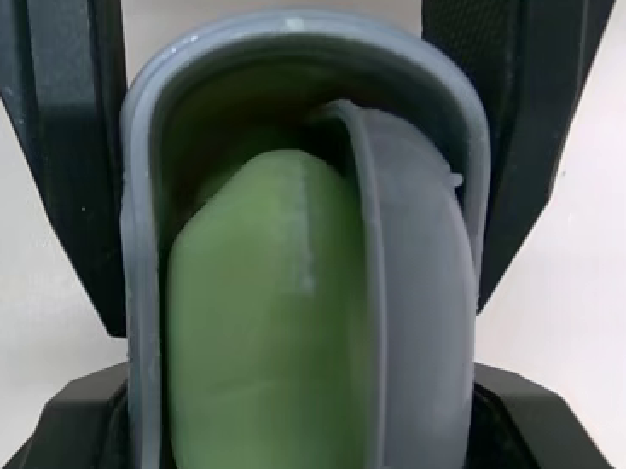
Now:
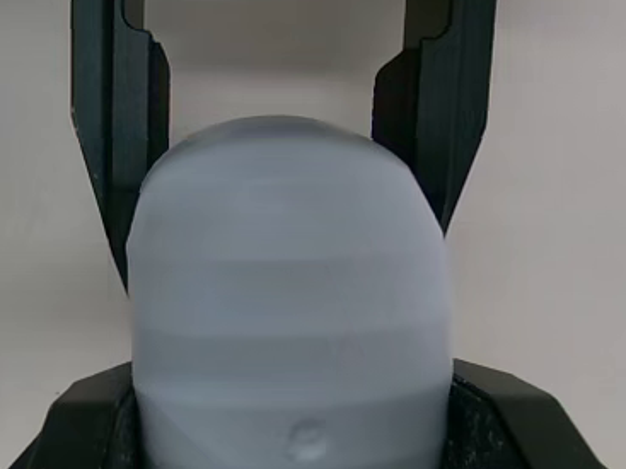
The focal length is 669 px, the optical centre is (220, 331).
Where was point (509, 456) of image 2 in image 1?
on the gripper
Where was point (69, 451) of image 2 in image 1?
on the gripper
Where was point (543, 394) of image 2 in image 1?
on the gripper
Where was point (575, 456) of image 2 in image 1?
on the gripper
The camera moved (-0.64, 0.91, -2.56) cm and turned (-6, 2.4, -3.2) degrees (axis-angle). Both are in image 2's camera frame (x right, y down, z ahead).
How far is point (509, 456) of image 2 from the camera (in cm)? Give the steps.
Match in image 1: it moves with the camera, so can't triangulate
Depth ≈ 6.9 cm
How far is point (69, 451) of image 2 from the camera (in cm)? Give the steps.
Match in image 1: it moves with the camera, so can't triangulate
Depth ≈ 7.1 cm
